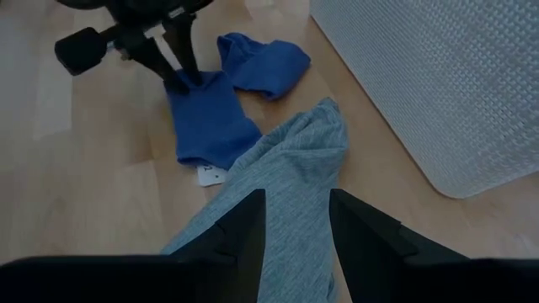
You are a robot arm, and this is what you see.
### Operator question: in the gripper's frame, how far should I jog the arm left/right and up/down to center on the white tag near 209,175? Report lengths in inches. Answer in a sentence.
Shift 2.9in left and 2.6in down.

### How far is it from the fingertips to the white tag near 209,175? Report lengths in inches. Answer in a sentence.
I estimate 7.4in.

